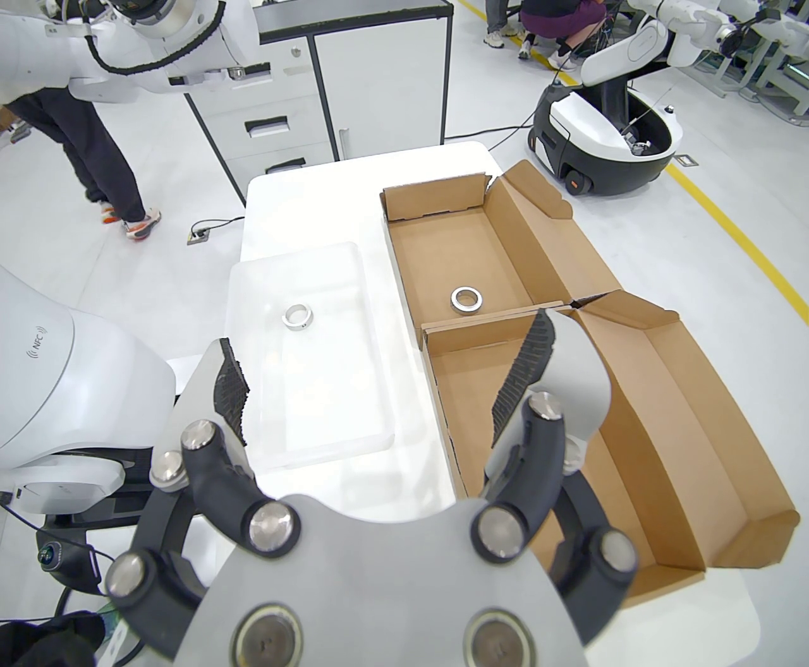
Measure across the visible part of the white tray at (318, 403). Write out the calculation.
True size ≈ 31.8 cm
Edges: (285, 255), (324, 461)
Apparent size = √((324 − 285)² + (461 − 255)²) = 210 px
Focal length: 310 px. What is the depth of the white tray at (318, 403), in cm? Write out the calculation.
Depth = focal length × true size / apparent size = 310 × 31.8 / 210 = 46.9 cm
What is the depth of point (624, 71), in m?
1.26
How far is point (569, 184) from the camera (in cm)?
159.1
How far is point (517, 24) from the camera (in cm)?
279.7
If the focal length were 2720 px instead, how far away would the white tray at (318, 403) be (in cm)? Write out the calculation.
Depth = focal length × true size / apparent size = 2720 × 31.8 / 210 = 411.9 cm
